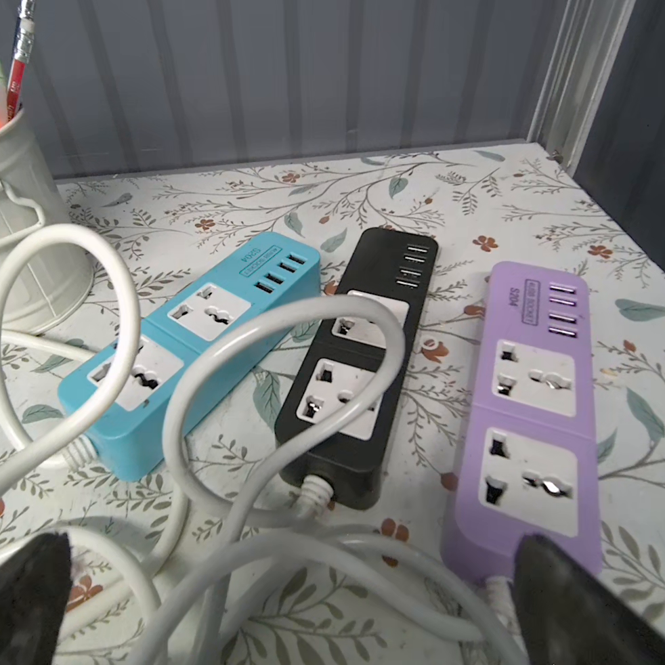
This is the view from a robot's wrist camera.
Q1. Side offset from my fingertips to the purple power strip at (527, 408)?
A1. right 98 millimetres

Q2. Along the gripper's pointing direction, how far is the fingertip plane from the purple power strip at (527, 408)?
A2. about 94 millimetres

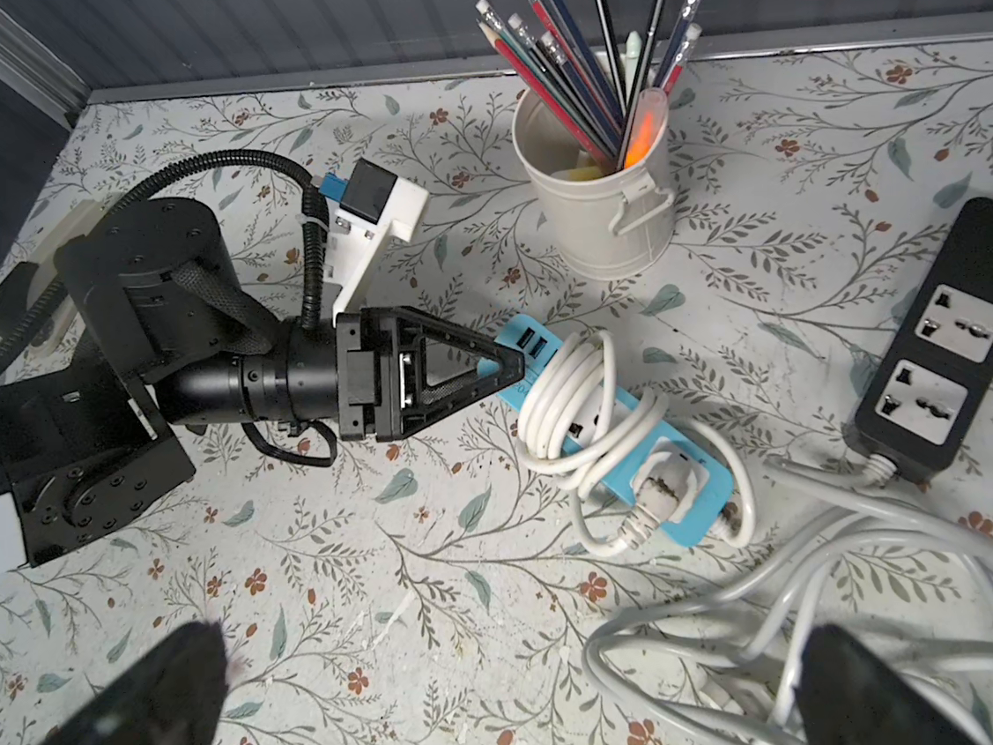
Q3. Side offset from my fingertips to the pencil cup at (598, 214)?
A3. right 47 millimetres

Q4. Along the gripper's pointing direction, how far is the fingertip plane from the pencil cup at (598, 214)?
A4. about 286 millimetres

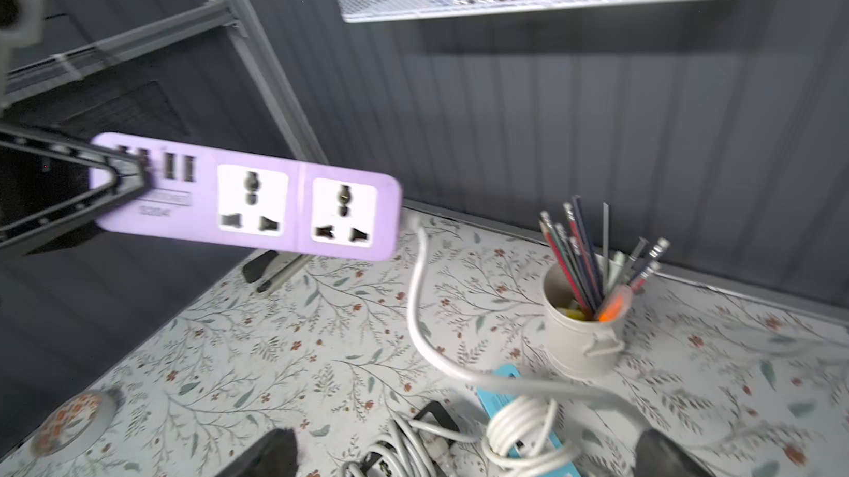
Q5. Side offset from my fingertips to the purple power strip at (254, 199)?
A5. left 119 millimetres

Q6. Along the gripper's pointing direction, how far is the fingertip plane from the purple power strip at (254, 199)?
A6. about 120 millimetres

